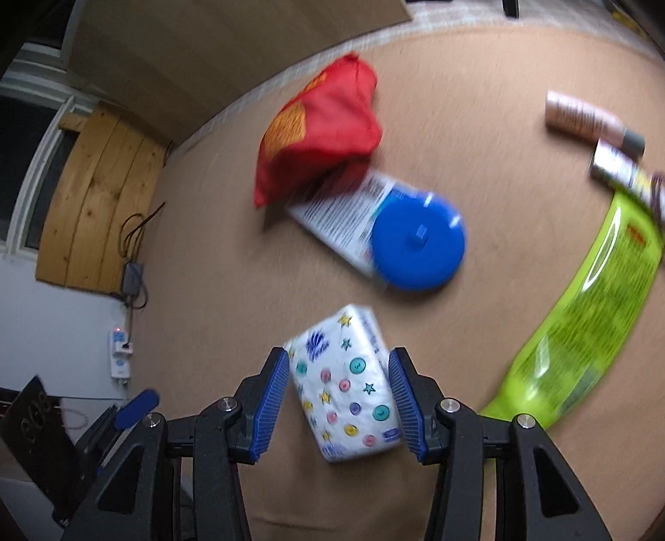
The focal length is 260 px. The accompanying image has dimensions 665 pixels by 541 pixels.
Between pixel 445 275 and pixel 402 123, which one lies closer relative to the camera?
pixel 445 275

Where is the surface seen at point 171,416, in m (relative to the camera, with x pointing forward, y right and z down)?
(0.284, -0.233, 0.203)

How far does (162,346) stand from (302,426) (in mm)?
284

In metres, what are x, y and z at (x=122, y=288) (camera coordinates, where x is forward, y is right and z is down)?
(0.420, -0.432, 0.031)

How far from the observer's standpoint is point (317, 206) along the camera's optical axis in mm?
181

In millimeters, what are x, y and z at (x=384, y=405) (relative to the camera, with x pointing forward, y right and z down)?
(107, 23, 61)

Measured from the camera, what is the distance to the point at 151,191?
52.5cm

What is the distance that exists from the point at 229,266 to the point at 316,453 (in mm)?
183

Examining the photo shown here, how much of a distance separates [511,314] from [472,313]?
21 millimetres

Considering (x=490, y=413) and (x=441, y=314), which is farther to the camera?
(x=441, y=314)

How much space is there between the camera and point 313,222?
0.179 metres

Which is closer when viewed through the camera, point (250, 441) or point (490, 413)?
point (250, 441)

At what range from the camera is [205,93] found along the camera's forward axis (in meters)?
0.351

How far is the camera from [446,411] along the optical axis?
6.9cm

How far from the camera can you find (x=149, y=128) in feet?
1.528

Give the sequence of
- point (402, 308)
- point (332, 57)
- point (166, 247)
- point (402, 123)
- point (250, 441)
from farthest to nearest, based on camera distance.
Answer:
point (166, 247) → point (332, 57) → point (402, 123) → point (402, 308) → point (250, 441)

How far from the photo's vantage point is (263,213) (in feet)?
0.754

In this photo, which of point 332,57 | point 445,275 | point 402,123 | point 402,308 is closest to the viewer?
point 445,275

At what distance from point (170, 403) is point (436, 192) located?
0.400 meters

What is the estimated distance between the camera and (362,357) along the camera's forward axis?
11.7 centimetres

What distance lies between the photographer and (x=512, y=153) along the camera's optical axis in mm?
117

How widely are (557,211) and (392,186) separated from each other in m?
0.099

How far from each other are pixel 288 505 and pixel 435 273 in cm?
21.1
